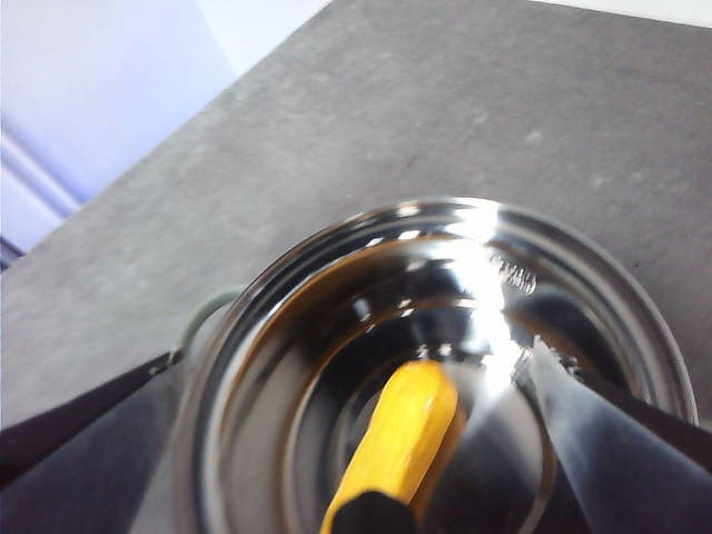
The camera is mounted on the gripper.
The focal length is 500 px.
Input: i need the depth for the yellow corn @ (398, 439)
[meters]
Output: about 0.272 meters
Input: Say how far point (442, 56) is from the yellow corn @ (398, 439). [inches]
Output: about 19.2 inches
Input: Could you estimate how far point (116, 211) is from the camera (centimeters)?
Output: about 61.0 centimeters
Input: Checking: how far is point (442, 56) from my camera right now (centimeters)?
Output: about 60.6 centimeters
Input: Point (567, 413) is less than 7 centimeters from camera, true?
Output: no
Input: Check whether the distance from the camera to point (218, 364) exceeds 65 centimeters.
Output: no
